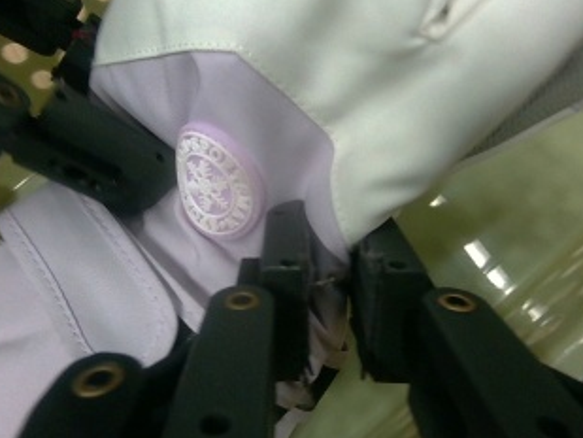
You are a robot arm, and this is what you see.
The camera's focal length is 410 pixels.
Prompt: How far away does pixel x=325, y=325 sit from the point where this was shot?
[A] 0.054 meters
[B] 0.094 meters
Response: [B] 0.094 meters

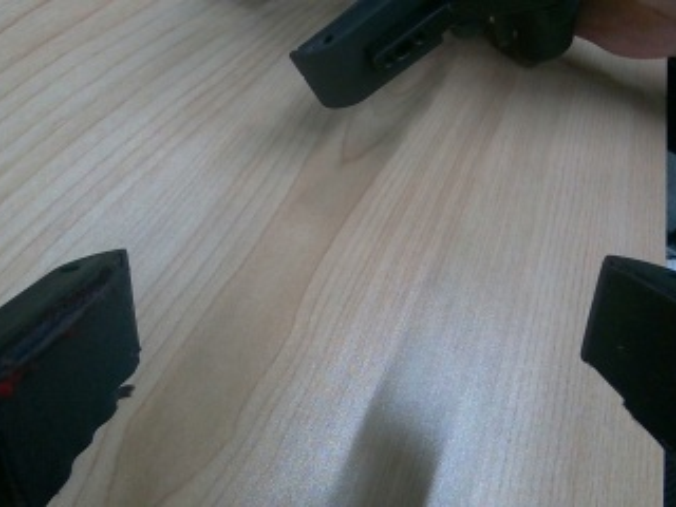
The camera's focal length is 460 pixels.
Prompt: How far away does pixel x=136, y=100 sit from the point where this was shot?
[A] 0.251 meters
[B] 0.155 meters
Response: [B] 0.155 meters

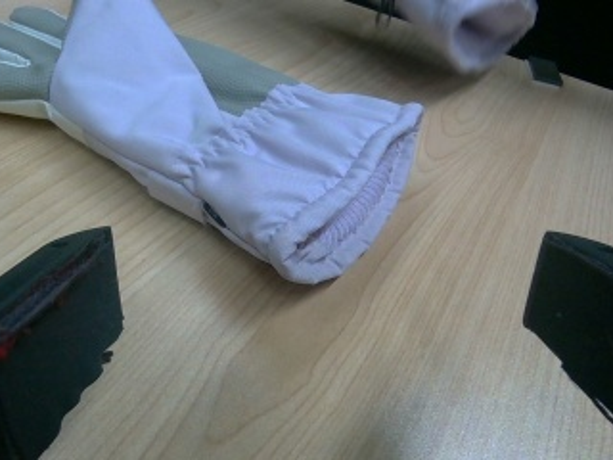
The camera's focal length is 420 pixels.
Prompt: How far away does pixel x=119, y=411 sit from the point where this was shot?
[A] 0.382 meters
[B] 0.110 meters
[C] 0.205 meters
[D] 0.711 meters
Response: [B] 0.110 meters

